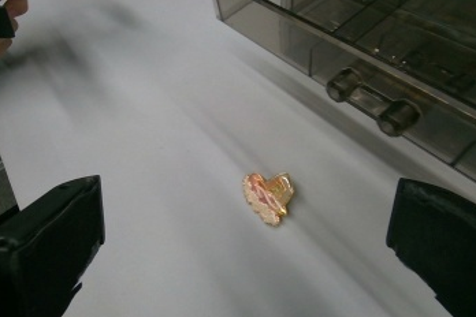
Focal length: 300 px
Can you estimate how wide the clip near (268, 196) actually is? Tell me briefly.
Looks like 28 millimeters.

